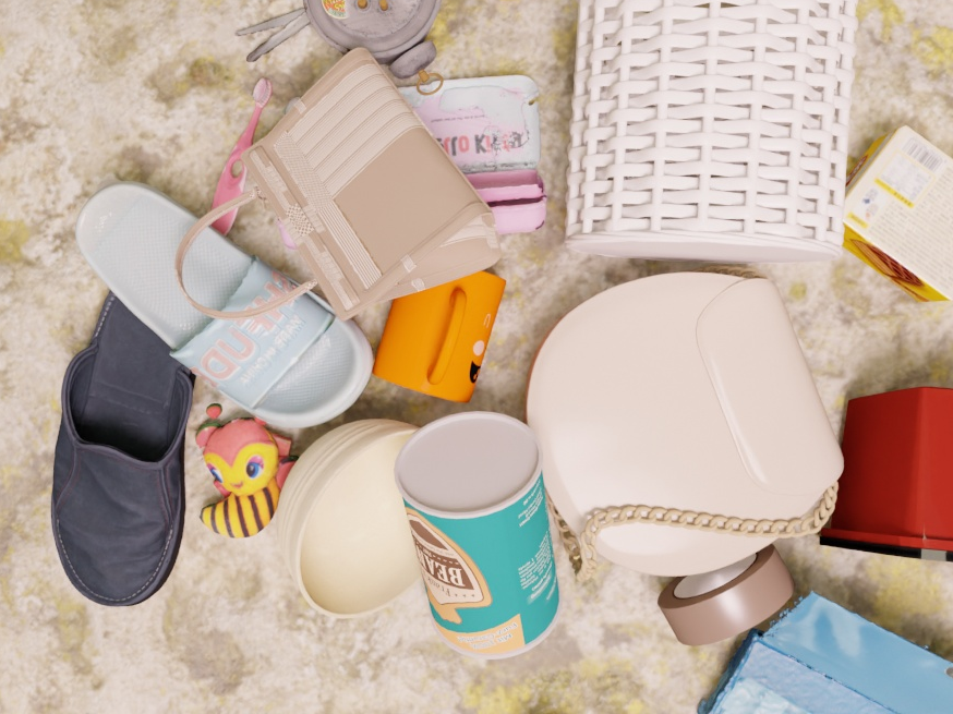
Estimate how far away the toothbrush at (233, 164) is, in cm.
79.5
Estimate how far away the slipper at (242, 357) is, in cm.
72.4
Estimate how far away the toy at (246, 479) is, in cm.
77.9
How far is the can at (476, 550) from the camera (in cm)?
70.1
